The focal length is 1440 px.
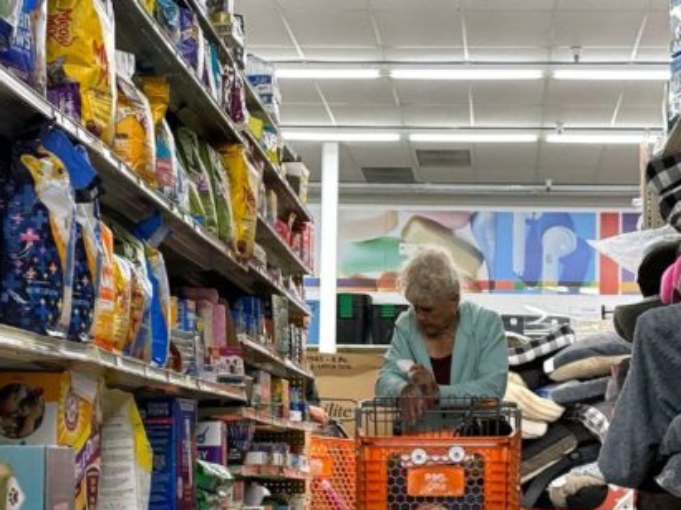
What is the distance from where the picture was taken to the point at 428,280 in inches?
210

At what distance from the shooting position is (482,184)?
16542mm

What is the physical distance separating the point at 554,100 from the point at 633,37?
1921 millimetres

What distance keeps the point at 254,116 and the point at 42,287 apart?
410cm

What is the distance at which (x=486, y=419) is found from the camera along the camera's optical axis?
4.96 metres

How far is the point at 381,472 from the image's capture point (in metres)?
4.67

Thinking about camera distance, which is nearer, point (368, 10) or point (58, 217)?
point (58, 217)

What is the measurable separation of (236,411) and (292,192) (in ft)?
6.23

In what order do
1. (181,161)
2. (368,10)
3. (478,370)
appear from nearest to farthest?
(181,161) < (478,370) < (368,10)

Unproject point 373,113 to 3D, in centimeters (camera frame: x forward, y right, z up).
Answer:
(1361, 31, 134)

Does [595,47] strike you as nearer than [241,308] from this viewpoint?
No

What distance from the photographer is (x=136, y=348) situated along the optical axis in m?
3.44

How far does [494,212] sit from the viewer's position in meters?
16.8

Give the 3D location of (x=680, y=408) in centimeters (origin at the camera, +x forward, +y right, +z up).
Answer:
(338, 79, -36)

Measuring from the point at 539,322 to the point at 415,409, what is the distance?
8.21 m

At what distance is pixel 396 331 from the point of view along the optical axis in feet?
17.9

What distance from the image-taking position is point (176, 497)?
3962 mm

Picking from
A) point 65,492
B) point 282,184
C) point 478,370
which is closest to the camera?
point 65,492

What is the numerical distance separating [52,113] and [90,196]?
241mm

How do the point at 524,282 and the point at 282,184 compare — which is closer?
the point at 282,184

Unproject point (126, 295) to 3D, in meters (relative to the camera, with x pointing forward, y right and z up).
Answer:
(3.20, -0.48, -0.09)

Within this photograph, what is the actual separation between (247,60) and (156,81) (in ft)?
10.6

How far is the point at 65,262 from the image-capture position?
265cm
